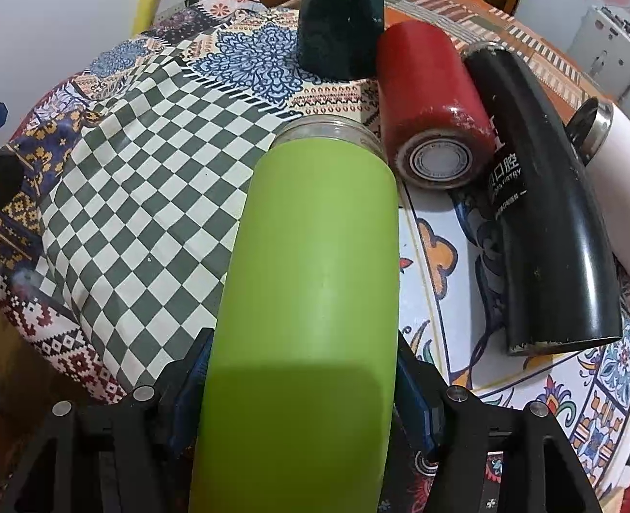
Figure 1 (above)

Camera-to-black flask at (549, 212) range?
Its depth is about 0.098 m.
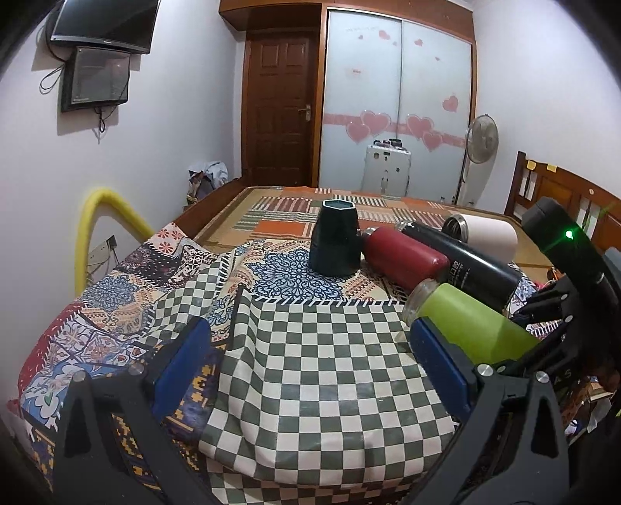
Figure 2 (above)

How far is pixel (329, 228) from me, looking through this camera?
0.294 m or so.
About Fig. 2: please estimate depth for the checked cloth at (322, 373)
Roughly 0.180 m from the viewpoint.
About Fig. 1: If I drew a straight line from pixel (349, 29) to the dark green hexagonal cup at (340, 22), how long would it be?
roughly 0.007 m
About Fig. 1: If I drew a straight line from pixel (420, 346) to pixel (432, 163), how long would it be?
~0.088 m
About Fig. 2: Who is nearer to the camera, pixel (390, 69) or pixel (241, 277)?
Pixel (241, 277), by the look of it.
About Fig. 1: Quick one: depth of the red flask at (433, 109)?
About 0.113 m from the camera.
